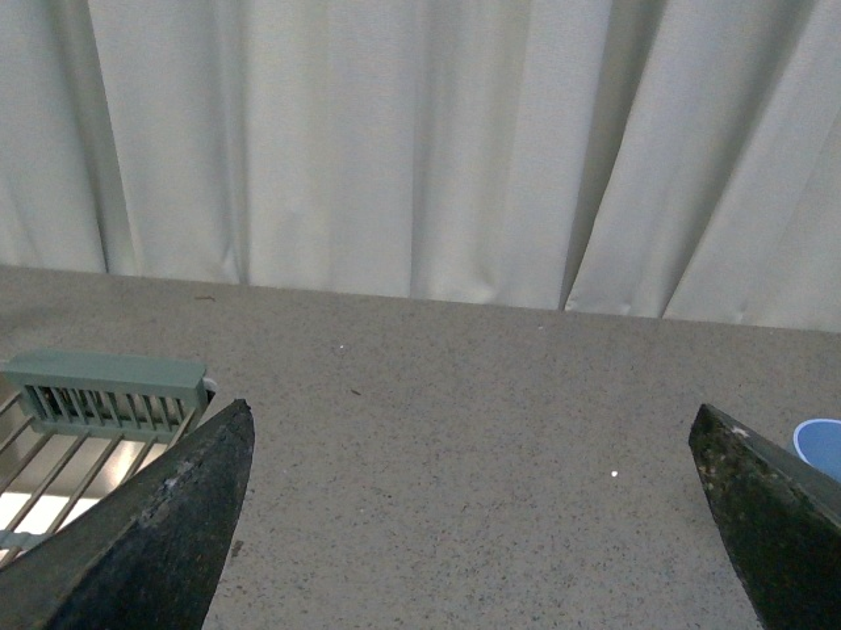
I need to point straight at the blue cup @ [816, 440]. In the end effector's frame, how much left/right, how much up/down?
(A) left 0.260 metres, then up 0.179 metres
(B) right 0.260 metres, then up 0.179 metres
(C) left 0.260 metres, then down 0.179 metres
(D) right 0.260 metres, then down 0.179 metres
D
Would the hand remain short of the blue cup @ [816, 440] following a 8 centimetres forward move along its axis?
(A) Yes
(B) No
A
